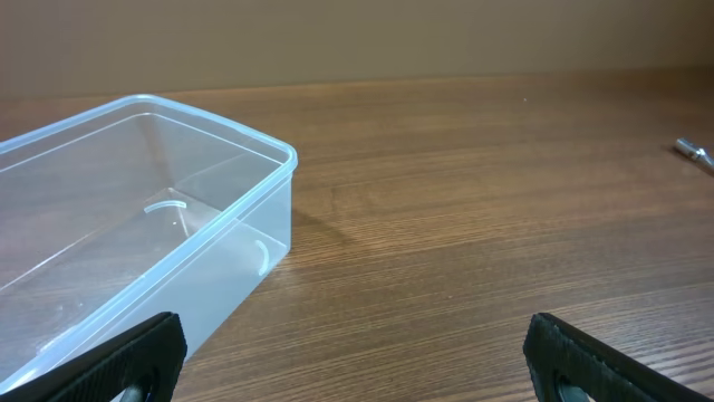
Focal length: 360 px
> Tell me if the container seen at x=145, y=200 is further right than the fingers.
Nope.
> How much approach distance remains between the fingertips and the container seen at x=145, y=200? Round it.
Approximately 25 centimetres.
